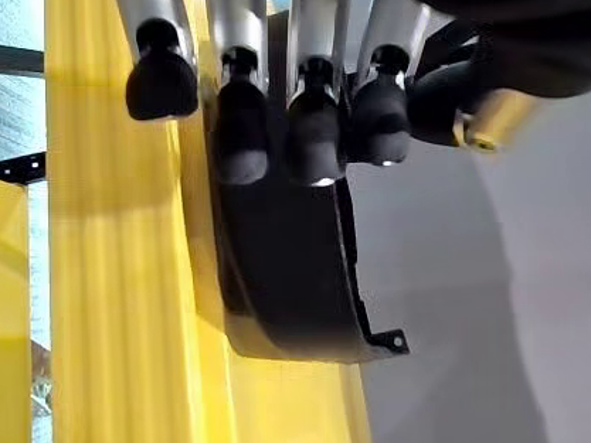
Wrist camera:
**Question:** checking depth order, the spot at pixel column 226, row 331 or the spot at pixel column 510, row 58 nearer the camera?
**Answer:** The nearer one is the spot at pixel column 510, row 58.

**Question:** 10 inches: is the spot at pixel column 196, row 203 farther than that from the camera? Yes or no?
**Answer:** no

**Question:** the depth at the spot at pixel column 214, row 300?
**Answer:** Approximately 4.8 inches.

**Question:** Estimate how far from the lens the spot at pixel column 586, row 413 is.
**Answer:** It's 19.7 inches away.

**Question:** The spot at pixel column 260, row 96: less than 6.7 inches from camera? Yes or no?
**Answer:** yes

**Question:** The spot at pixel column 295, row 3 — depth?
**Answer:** Estimated at 3.4 inches.

